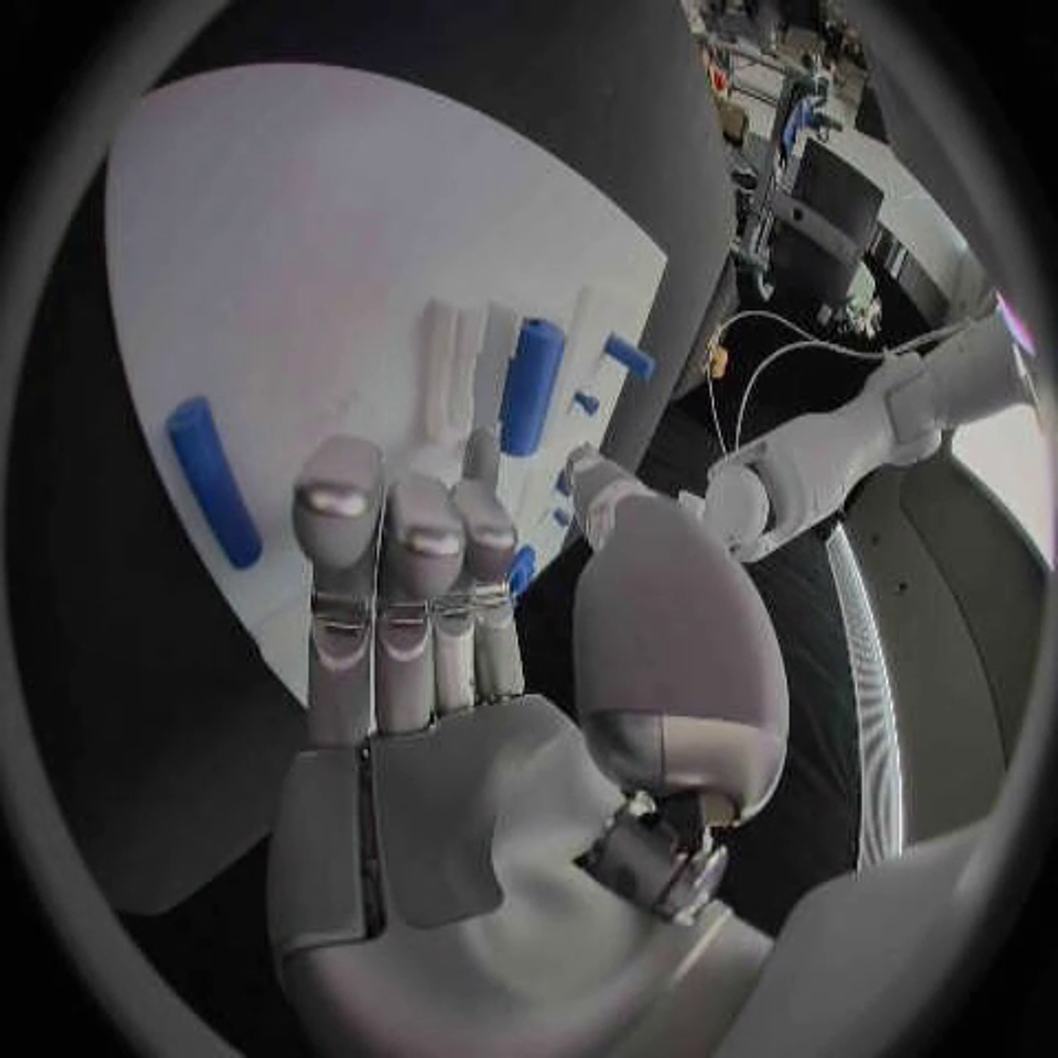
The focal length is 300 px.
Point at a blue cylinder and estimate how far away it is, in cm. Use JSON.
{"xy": [538, 358], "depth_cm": 13.1}
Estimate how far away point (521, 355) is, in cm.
13.2
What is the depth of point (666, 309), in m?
0.315
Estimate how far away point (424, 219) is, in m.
0.081
